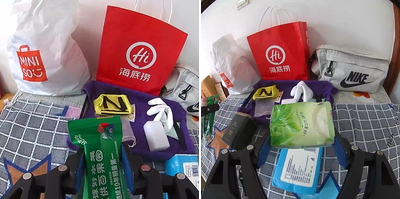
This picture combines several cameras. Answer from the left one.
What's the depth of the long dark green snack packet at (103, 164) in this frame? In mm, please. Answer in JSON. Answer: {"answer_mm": 87}
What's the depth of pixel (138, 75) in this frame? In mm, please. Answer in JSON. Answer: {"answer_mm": 347}
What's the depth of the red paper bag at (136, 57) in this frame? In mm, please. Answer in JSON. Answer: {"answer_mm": 308}
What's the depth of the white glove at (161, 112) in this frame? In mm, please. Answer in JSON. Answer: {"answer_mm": 315}
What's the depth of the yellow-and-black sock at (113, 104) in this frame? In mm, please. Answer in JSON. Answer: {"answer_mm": 330}
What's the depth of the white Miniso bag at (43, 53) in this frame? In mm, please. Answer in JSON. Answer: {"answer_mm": 226}
